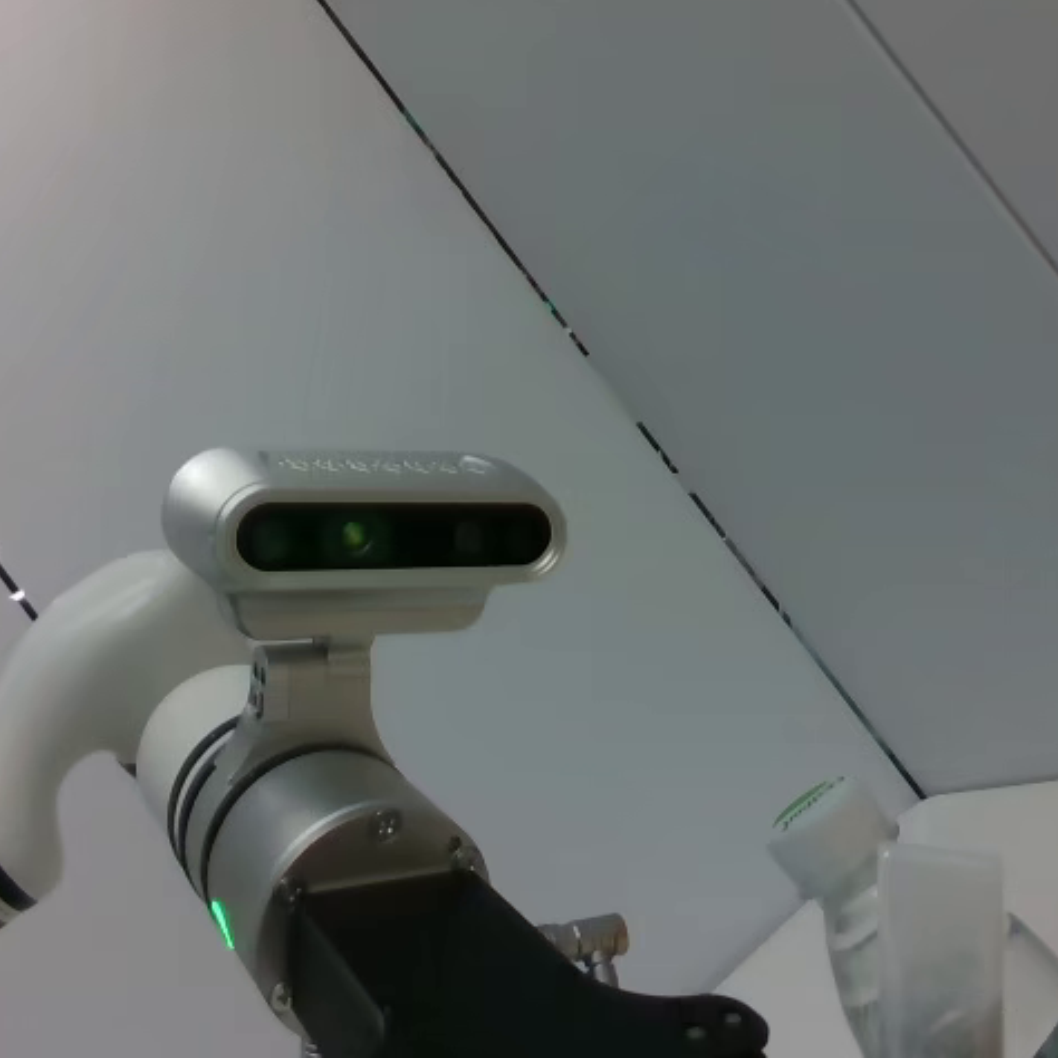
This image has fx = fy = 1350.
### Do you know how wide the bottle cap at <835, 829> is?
1.2 in

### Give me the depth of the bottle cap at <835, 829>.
14.2 in

